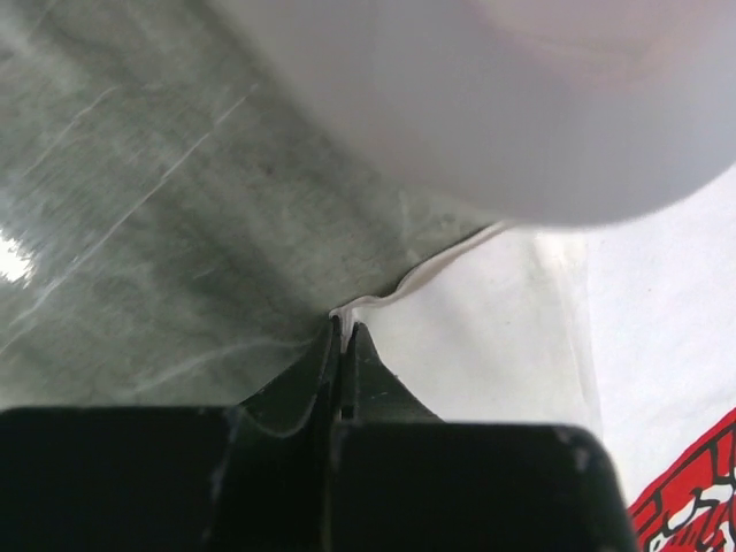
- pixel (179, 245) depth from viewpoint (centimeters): 13
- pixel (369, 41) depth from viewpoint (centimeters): 13
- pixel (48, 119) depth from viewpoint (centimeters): 11
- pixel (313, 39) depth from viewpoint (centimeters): 13
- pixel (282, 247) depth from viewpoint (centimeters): 14
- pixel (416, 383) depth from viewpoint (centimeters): 18
